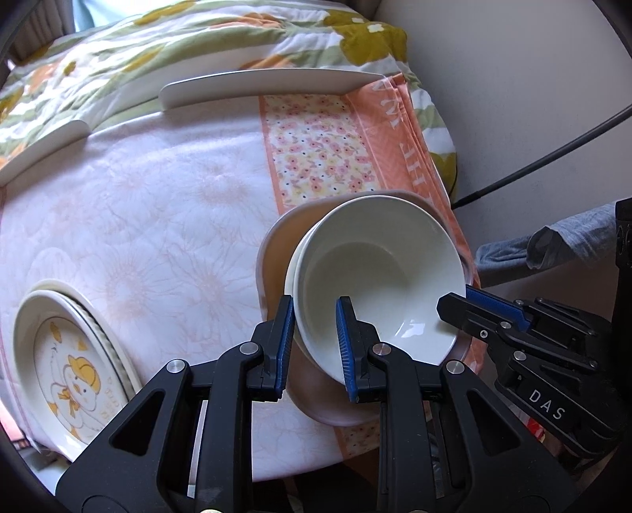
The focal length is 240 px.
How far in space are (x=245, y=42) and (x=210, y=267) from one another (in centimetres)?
56.2

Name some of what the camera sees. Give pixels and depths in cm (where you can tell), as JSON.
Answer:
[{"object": "orange flowered strip", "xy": [320, 146], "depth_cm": 23.4}, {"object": "black cable", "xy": [553, 154]}, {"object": "pink plate", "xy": [277, 253], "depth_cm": 13.9}, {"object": "pale floral cloth", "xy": [138, 221], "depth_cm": 17.6}, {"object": "white bowl", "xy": [379, 276], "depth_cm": 15.6}]

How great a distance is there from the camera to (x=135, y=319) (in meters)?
0.155

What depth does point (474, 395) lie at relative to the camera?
0.050 metres

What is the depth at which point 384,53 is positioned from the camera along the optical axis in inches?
19.07

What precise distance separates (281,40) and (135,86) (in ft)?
1.244

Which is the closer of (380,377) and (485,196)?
(380,377)

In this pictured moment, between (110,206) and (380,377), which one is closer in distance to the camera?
(380,377)

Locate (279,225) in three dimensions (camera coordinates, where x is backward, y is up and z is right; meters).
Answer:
(-0.140, 0.010, -0.021)

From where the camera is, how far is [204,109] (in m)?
0.215

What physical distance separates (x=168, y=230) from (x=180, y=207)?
2.3 cm

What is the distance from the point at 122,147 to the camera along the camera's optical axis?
0.608ft

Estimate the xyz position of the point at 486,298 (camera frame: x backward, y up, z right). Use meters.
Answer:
(-0.123, -0.036, 0.108)

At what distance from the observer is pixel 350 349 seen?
0.258 ft

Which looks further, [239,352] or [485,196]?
[485,196]

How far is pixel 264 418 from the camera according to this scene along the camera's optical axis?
0.157 meters

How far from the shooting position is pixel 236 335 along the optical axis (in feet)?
0.568

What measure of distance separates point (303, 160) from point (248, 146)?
56 mm
